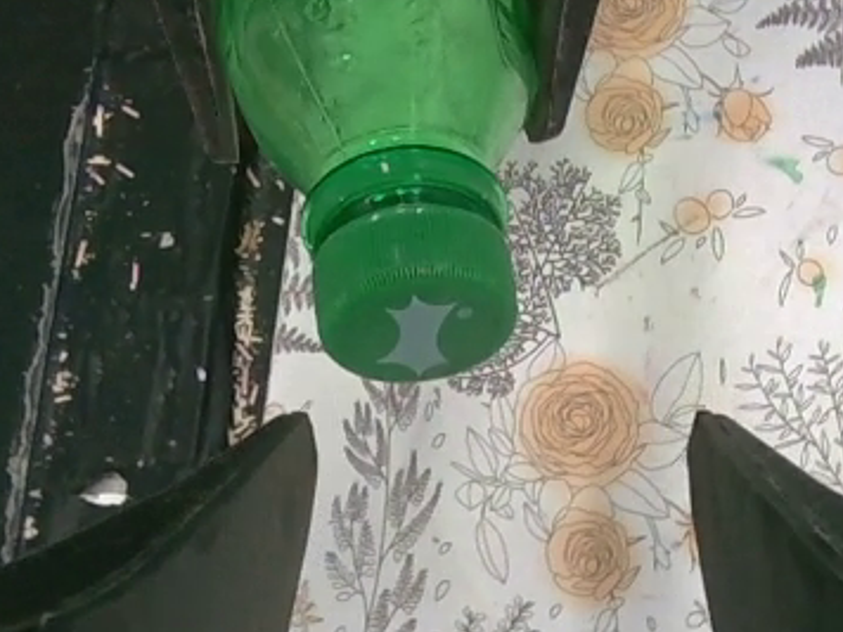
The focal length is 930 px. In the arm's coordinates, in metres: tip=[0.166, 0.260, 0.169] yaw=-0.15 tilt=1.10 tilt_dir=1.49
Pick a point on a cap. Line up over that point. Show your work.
Cap: pixel (417, 275)
Where the gripper would land: (568, 482)
Offset right in the image ≈ -0.007 m
Offset up in the image ≈ 0.018 m
Image right, in the arm's axes = (cos(yaw), sin(yaw)) = (cos(-0.15), sin(-0.15)) = (0.989, -0.149)
Image up, in the arm's axes = (-sin(yaw), cos(yaw)) = (0.149, 0.989)
Move = offset right · image right + offset up · image up = -0.007 · (0.989, -0.149) + 0.018 · (0.149, 0.989) = (-0.004, 0.019) m
New position = tip + move = (0.166, 0.260) + (-0.004, 0.019) = (0.162, 0.279) m
Length of the move = √((-0.004)² + 0.019²) = 0.019 m
Lined up to begin with (within 0.02 m)? 0.019 < 0.02, so yes
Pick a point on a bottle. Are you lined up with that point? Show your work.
Bottle: pixel (375, 10)
Where the gripper would land: (568, 482)
Offset right in the image ≈ -0.018 m
Offset up in the image ≈ 0.065 m
Image right, in the arm's axes = (cos(yaw), sin(yaw)) = (cos(-0.15), sin(-0.15)) = (0.989, -0.149)
Image up, in the arm's axes = (-sin(yaw), cos(yaw)) = (0.149, 0.989)
Move = offset right · image right + offset up · image up = -0.018 · (0.989, -0.149) + 0.065 · (0.149, 0.989) = (-0.008, 0.067) m
New position = tip + move = (0.166, 0.260) + (-0.008, 0.067) = (0.158, 0.327) m
Length of the move = √((-0.008)² + 0.067²) = 0.067 m
Lined up (within 0.02 m)? 0.067 ≥ 0.02, so no
